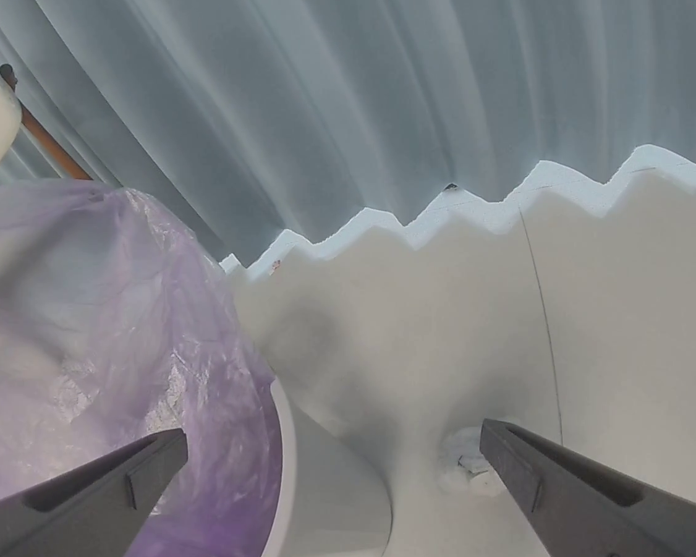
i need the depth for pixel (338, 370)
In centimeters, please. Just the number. 49.0
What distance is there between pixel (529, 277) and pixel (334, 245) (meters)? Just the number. 0.404
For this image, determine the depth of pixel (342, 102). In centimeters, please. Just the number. 49.4
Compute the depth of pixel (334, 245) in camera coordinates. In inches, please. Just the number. 27.6
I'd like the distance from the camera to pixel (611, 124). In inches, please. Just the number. 15.1
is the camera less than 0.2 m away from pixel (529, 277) no
